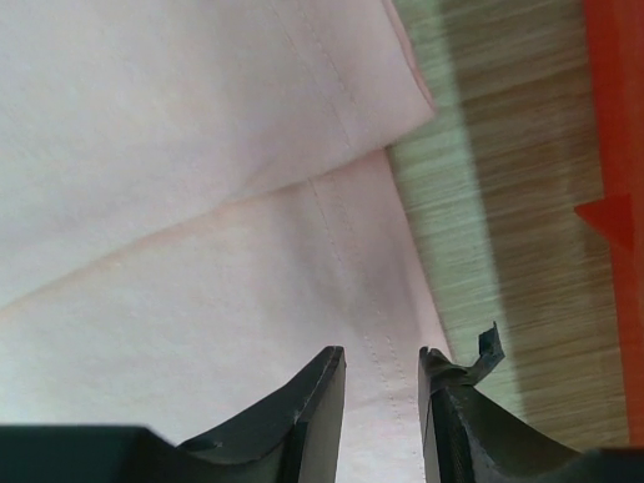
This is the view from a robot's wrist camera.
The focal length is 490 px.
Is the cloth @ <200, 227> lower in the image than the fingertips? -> No.
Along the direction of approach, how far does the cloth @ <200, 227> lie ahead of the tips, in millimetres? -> Approx. 33 mm.
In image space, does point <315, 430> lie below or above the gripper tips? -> Below.
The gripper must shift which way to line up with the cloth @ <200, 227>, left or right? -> Left.
